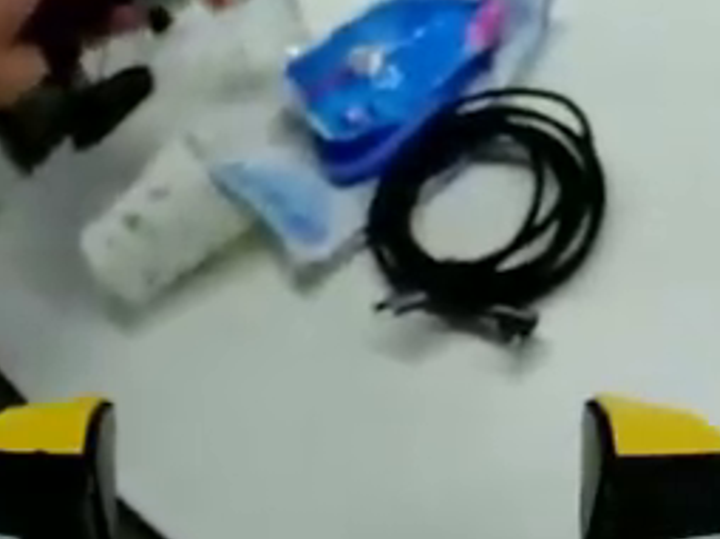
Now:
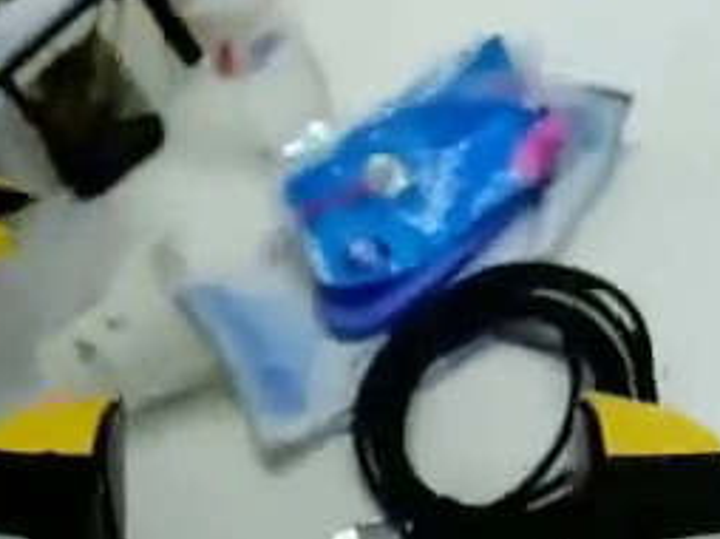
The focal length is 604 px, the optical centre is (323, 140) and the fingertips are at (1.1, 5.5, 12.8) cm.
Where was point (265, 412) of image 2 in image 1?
[295, 243]
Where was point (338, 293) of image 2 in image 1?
[339, 149]
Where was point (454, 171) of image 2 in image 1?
[418, 52]
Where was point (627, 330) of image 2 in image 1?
[576, 134]
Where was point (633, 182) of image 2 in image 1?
[564, 50]
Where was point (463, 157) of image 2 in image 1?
[424, 41]
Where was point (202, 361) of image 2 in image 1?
[235, 219]
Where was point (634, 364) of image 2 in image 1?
[583, 159]
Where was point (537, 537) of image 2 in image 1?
[533, 285]
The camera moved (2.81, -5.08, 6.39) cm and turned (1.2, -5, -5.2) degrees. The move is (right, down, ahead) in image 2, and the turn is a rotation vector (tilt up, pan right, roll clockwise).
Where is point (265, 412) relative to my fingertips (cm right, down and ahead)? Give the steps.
Match in image 1: (295, 243)
Lens distortion: too large to triangulate
Depth by eye ≈ 21.1 cm
Right of the camera ≈ -2.2 cm
Down from the camera ≈ 10.3 cm
Offset = (right, down, depth) - fingertips = (-2.2, 10.3, 21.1) - (1.1, 5.5, 12.8) = (-3.3, 4.8, 8.3) cm
Between the fingers? no
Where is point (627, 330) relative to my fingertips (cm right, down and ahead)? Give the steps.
Match in image 1: (576, 134)
Lens distortion: too large to triangulate
Depth by eye ≈ 17.3 cm
Right of the camera ≈ 10.0 cm
Down from the camera ≈ 6.2 cm
Offset = (right, down, depth) - fingertips = (10.0, 6.2, 17.3) - (1.1, 5.5, 12.8) = (8.9, 0.7, 4.5) cm
Between the fingers? no
